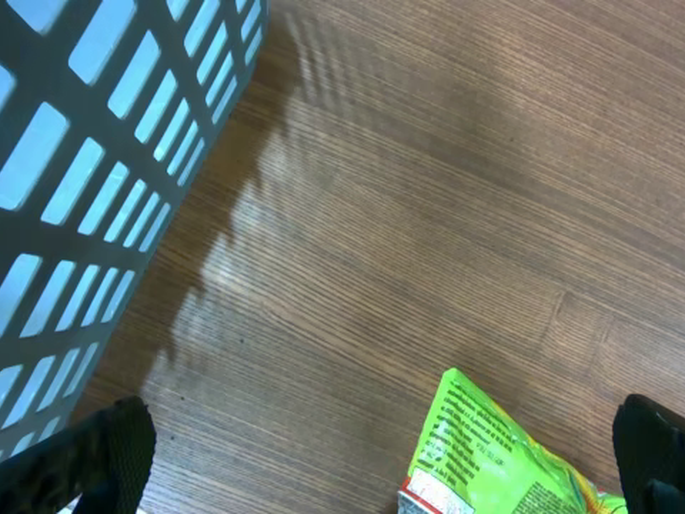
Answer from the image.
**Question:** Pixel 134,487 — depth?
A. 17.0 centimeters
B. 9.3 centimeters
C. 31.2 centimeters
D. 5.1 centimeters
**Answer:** B.

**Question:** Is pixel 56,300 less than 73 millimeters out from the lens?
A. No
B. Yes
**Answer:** A.

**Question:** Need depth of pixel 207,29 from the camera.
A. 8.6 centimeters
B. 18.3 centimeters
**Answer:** B.

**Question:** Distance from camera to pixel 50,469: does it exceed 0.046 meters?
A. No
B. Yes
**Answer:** B.

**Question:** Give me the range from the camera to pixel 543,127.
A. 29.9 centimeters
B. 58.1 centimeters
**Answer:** A.

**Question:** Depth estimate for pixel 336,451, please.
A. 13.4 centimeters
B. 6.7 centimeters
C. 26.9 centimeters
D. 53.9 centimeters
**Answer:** C.

